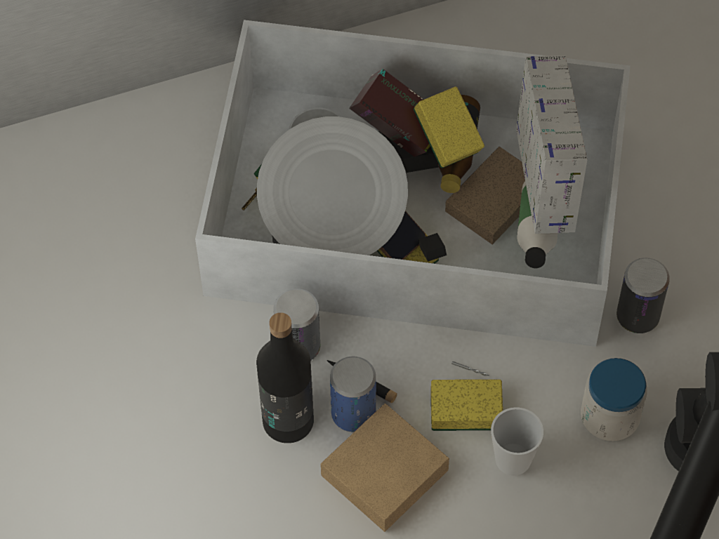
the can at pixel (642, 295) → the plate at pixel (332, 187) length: 0.49 m.
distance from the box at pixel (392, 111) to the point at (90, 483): 0.72 m.
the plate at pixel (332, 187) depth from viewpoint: 3.10 m.
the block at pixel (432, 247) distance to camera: 3.10 m.
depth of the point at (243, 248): 2.99 m.
